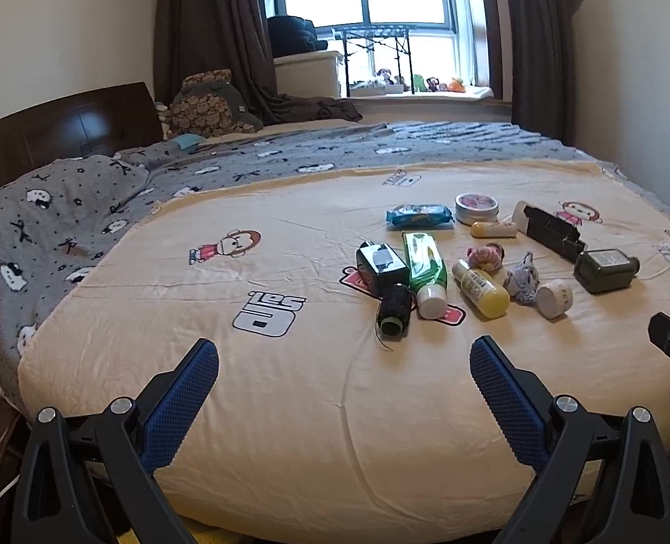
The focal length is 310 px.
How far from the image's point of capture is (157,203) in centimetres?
68.3

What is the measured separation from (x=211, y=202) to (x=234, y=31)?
1393 millimetres

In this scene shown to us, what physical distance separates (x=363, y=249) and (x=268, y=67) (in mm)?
1623

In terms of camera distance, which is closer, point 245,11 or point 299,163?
point 299,163

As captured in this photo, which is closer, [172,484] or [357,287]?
[172,484]

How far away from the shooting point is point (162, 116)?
4.730 ft

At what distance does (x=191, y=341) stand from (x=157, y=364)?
0.046 meters

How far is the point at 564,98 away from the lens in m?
1.261

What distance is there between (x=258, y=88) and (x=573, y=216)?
5.488ft

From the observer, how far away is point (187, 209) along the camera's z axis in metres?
0.643

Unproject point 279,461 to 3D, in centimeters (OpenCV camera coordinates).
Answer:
(-4.1, 13.6, 19.0)

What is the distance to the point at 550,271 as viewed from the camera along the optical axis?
30.2 centimetres

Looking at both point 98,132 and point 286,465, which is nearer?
point 286,465

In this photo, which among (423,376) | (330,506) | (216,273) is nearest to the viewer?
(330,506)

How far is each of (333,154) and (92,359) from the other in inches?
30.67

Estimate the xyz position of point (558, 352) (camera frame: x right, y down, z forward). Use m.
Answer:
(0.192, 0.073, 0.210)

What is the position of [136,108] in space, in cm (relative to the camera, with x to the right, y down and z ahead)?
(-110.3, -86.8, 125.4)

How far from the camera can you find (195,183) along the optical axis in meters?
0.803

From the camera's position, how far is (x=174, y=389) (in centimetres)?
7.9

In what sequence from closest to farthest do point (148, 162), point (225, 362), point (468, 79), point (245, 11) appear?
point (225, 362) < point (148, 162) < point (245, 11) < point (468, 79)

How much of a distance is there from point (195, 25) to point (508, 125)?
186.1 cm

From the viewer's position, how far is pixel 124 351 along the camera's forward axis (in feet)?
0.918

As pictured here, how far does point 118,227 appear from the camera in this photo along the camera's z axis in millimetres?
637
